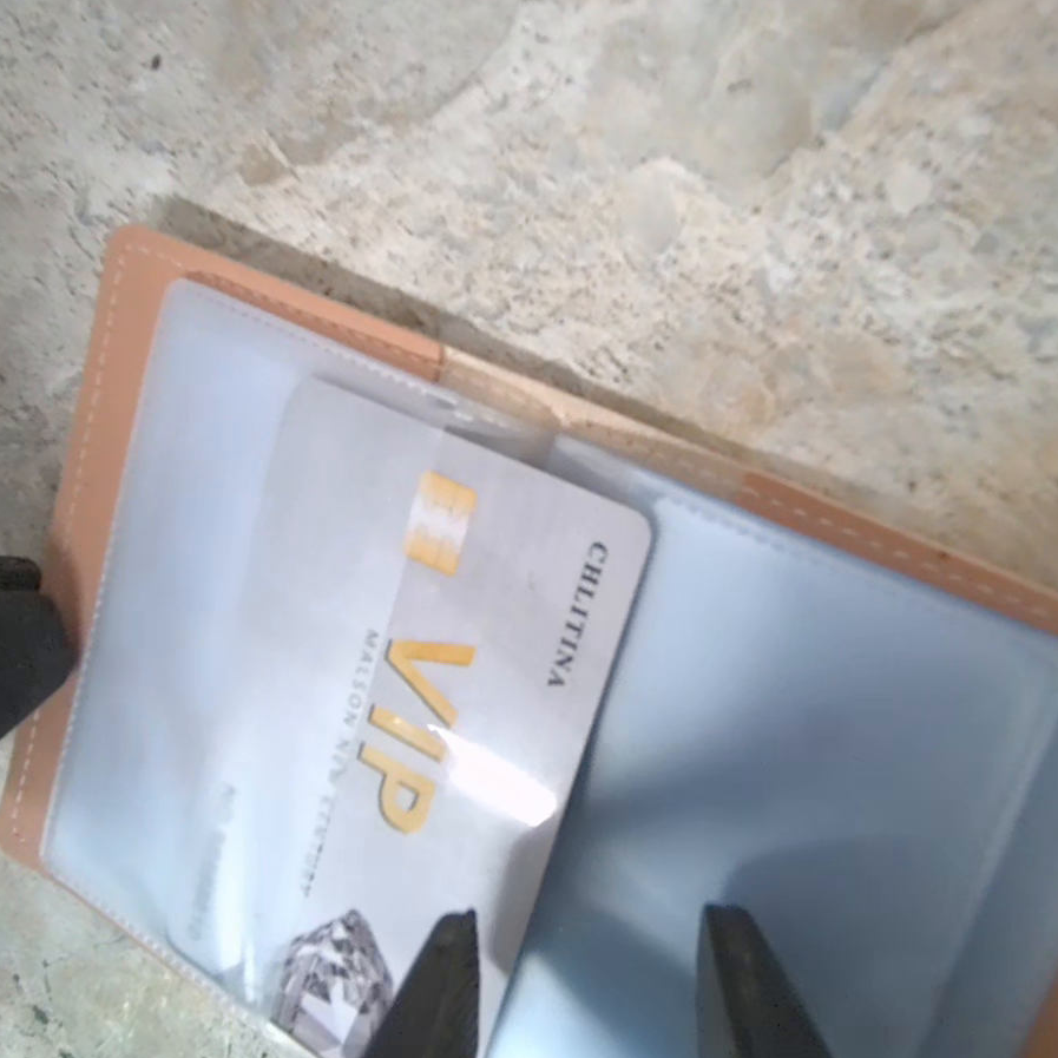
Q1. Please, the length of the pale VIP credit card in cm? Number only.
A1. 8.8

